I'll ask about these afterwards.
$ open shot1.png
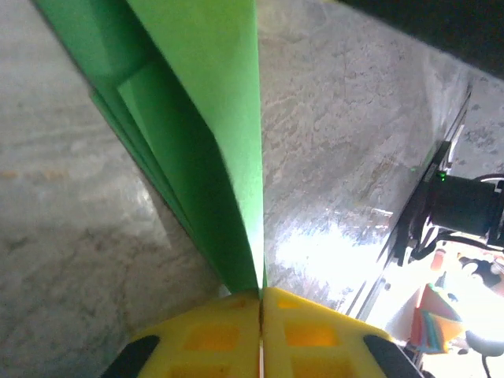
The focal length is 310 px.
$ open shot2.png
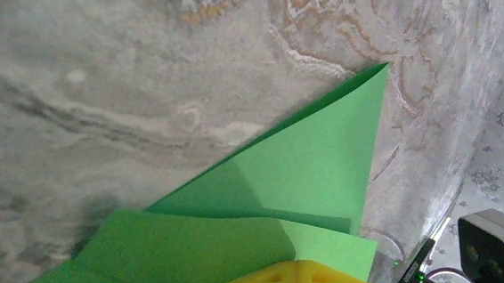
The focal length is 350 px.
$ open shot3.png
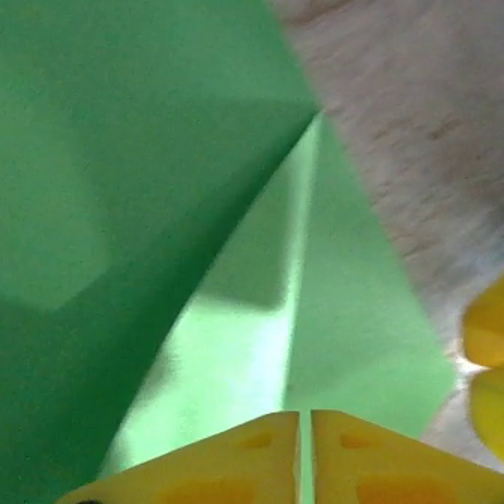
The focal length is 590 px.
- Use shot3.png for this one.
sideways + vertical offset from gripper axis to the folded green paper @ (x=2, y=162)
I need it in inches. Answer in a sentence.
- The alignment correction needed for the folded green paper @ (x=2, y=162) in the tool frame is 1.8 inches to the left and 1.7 inches up.
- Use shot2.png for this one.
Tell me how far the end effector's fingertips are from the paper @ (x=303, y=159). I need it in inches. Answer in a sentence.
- The Euclidean distance from the gripper fingertips to the paper @ (x=303, y=159) is 1.4 inches.
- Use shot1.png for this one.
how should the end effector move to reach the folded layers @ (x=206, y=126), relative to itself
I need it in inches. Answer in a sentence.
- The TCP reaches the folded layers @ (x=206, y=126) after a tool-frame translation of 0.5 inches to the left, 2.2 inches up and 0.0 inches back.
